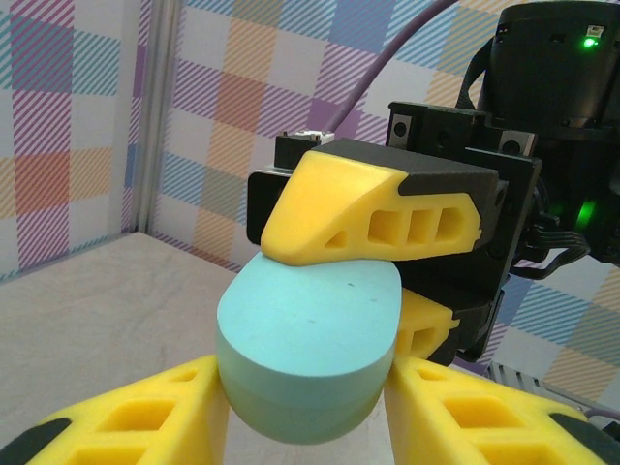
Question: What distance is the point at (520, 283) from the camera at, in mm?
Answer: 618mm

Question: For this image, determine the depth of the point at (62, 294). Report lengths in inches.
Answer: 21in

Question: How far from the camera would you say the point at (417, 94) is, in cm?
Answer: 59cm

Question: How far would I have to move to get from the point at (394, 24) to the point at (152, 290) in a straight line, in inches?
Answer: 22in

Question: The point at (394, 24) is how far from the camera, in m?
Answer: 0.57m

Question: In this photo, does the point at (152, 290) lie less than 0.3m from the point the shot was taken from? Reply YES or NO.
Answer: NO

